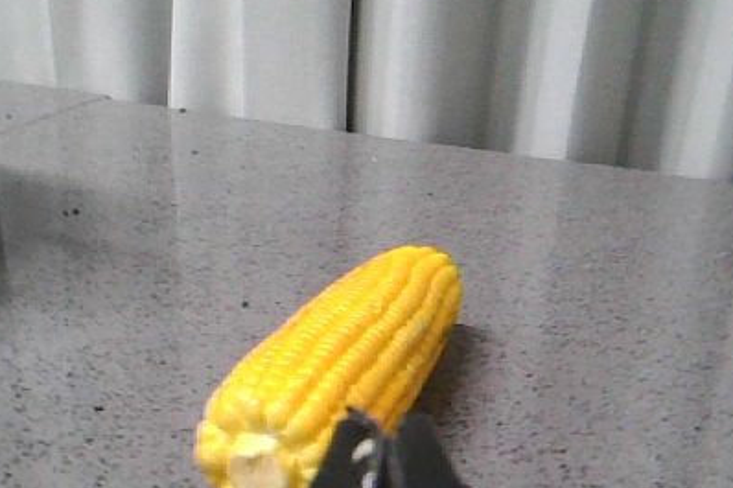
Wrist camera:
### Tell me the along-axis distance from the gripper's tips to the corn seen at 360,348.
Roughly 14.3cm

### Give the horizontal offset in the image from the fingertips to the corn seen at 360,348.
0.6cm to the left

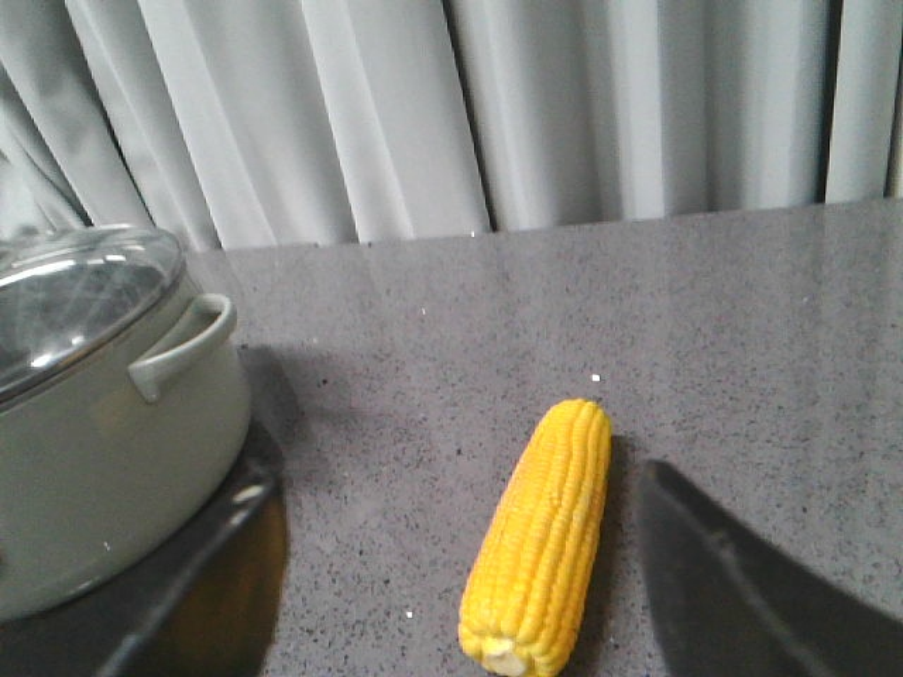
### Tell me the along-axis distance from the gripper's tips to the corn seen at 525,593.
Roughly 12.6cm

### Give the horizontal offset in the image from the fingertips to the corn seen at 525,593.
2.9cm to the right

